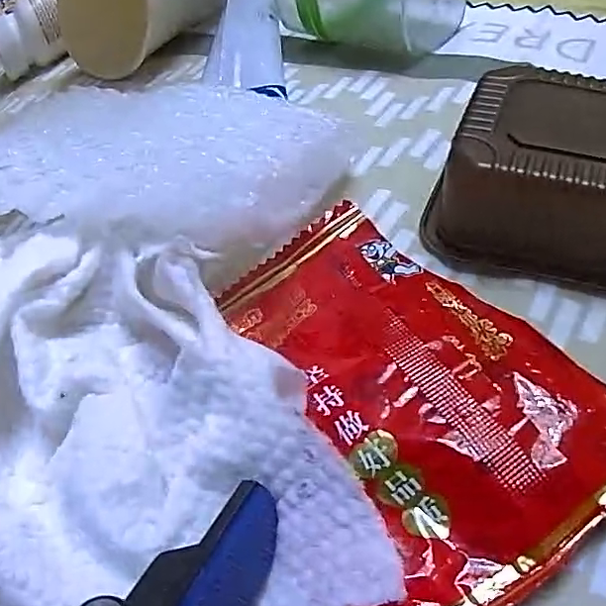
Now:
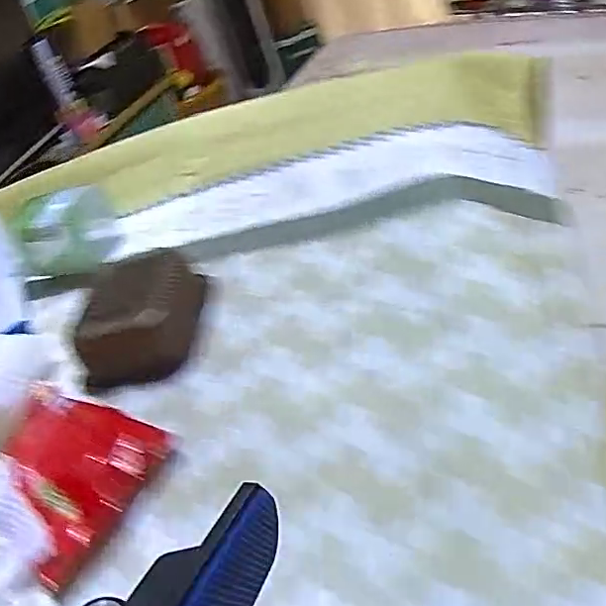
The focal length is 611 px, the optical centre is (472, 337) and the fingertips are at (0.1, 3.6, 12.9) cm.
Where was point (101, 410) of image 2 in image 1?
[487, 311]
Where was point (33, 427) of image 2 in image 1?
[326, 292]
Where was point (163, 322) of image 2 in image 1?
out of view
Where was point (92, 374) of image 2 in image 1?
[459, 230]
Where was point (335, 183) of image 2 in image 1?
out of view
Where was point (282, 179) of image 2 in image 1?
out of view
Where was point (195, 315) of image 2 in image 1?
out of view
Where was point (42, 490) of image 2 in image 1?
[344, 436]
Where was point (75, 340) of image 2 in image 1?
[453, 160]
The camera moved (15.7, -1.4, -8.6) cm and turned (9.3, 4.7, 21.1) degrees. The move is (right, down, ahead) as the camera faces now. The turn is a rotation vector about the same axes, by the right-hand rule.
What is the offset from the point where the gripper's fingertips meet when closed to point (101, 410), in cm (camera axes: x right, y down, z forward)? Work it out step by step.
Same point in image 1: (487, 311)
Lens distortion: too large to triangulate
Depth ≈ 22.3 cm
Right of the camera ≈ -15.8 cm
Down from the camera ≈ 3.1 cm
From the fingertips = (right, down, depth) - fingertips = (-15.8, 3.1, 22.3) - (0.1, 3.6, 12.9) = (-15.9, -0.5, 9.4) cm
Would the fingertips close on that exact spot? no
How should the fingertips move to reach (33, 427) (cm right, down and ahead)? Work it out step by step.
Same point in image 1: (326, 292)
Lens distortion: too large to triangulate
Depth ≈ 21.7 cm
Right of the camera ≈ -19.5 cm
Down from the camera ≈ 4.0 cm
From the fingertips = (right, down, depth) - fingertips = (-19.5, 4.0, 21.7) - (0.1, 3.6, 12.9) = (-19.6, 0.4, 8.8) cm
Would the fingertips close on that exact spot? no
